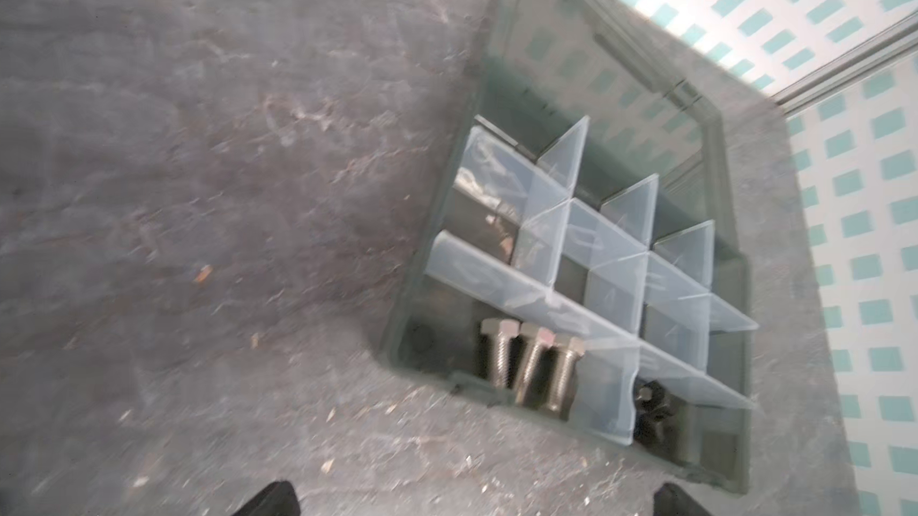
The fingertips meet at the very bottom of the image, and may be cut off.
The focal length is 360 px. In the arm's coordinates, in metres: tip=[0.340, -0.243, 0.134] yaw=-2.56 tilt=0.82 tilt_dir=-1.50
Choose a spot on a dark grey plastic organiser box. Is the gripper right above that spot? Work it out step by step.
Dark grey plastic organiser box: pixel (579, 236)
Where the gripper would land: (363, 444)
Offset right in the image ~ 0.137 m
Offset up in the image ~ 0.129 m
Image right, in the arm's axes = (cos(yaw), sin(yaw)) = (cos(-2.56), sin(-2.56)) = (-0.836, -0.549)
Image up, in the arm's axes = (-sin(yaw), cos(yaw)) = (0.549, -0.836)
Move = offset right * image right + offset up * image up = 0.137 * (-0.836, -0.549) + 0.129 * (0.549, -0.836) = (-0.044, -0.183) m
Goal = tip + move = (0.340, -0.243) + (-0.044, -0.183) = (0.296, -0.426) m
Length of the move = sqrt((-0.044)**2 + (-0.183)**2) = 0.188 m
Lined up (within 0.02 m)? 0.188 >= 0.02, so no
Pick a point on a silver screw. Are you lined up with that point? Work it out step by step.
Silver screw: pixel (501, 330)
Where the gripper would land: (363, 444)
Offset right in the image ~ 0.076 m
Offset up in the image ~ 0.063 m
Image right, in the arm's axes = (cos(yaw), sin(yaw)) = (cos(-2.56), sin(-2.56)) = (-0.836, -0.549)
Image up, in the arm's axes = (-sin(yaw), cos(yaw)) = (0.549, -0.836)
Move = offset right * image right + offset up * image up = 0.076 * (-0.836, -0.549) + 0.063 * (0.549, -0.836) = (-0.029, -0.094) m
Goal = tip + move = (0.340, -0.243) + (-0.029, -0.094) = (0.311, -0.337) m
Length of the move = sqrt((-0.029)**2 + (-0.094)**2) = 0.098 m
Lined up (within 0.02 m)? 0.098 >= 0.02, so no
